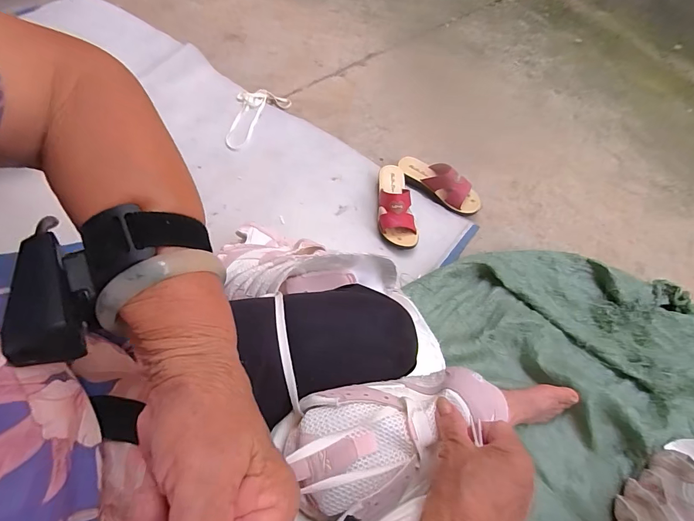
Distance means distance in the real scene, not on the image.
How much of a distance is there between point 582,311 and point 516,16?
116.9cm

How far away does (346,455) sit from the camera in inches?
12.04

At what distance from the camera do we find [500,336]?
2.493ft

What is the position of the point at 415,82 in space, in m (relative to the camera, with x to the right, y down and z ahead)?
(0.218, -0.564, 1.183)

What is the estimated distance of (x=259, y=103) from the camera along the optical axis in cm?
108.4

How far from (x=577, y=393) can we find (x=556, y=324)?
0.515ft

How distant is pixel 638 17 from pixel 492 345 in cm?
152.3

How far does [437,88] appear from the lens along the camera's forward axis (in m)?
1.164

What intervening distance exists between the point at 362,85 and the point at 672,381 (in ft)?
3.477

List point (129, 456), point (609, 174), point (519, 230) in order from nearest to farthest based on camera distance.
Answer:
1. point (129, 456)
2. point (519, 230)
3. point (609, 174)

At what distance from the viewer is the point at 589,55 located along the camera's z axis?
1.281 meters

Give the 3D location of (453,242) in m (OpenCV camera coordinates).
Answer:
(0.255, -0.043, 0.889)

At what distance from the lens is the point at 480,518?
0.236 m

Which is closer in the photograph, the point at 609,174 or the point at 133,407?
the point at 133,407

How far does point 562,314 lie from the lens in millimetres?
799

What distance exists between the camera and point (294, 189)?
0.931m

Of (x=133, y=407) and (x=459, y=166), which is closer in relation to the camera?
(x=133, y=407)

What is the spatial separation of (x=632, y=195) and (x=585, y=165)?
14.1 cm

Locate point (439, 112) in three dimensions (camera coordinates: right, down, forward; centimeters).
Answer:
(27.6, -43.9, 110.7)

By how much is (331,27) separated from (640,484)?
145.5 centimetres

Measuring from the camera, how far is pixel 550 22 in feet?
4.526

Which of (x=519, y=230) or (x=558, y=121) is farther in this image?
(x=558, y=121)

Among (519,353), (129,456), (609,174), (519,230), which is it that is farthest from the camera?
(609,174)
